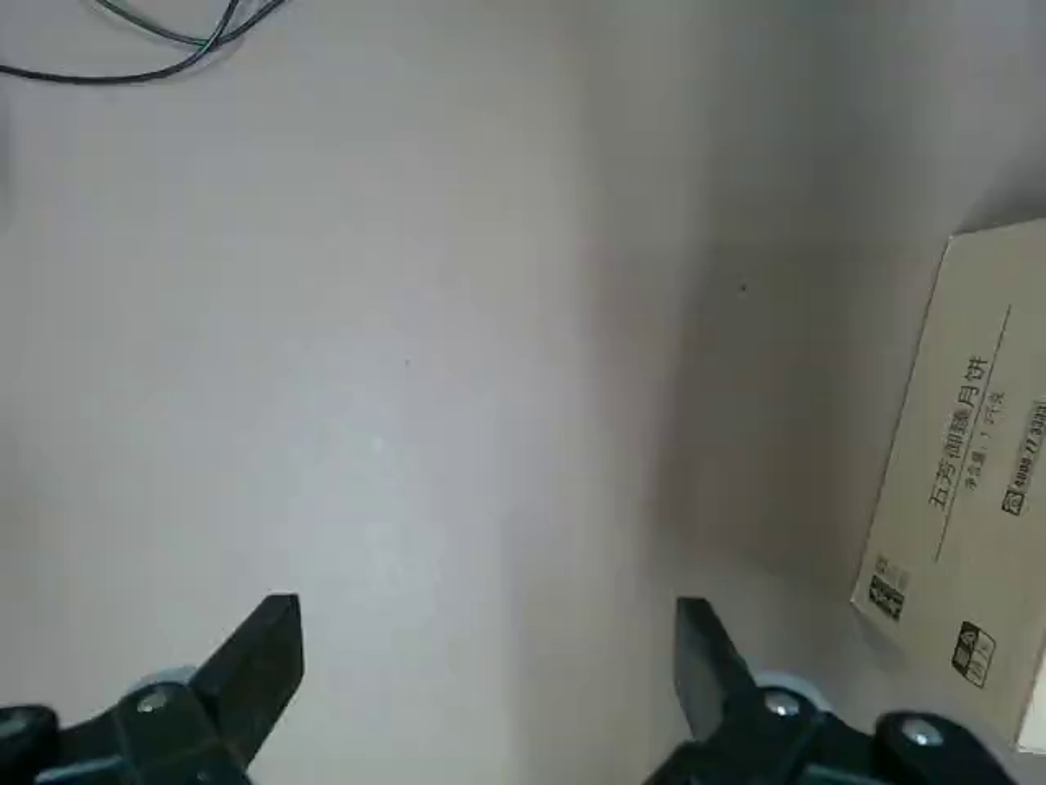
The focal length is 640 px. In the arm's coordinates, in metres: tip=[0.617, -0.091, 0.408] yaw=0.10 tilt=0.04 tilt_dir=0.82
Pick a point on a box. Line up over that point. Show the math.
Box: at (953, 565)
Spot straight below the gripper: (510, 412)
Error right in the image ~ 0.323 m
Error up in the image ~ -0.100 m
Image right, in the arm's axes = (cos(yaw), sin(yaw)) = (cos(0.10), sin(0.10)) = (0.995, 0.100)
Image up, in the arm's axes = (-sin(yaw), cos(yaw)) = (-0.100, 0.995)
Move = error right * image right + error up * image up = 0.323 * (0.995, 0.100) + (-0.100) * (-0.100, 0.995) = (0.331, -0.067) m
Goal = tip + move = (0.617, -0.091) + (0.331, -0.067) = (0.948, -0.158) m
Length of the move = sqrt(0.331**2 + (-0.067)**2) = 0.338 m
Lined up before the move (within 0.02 m)? 0.338 >= 0.02, so no
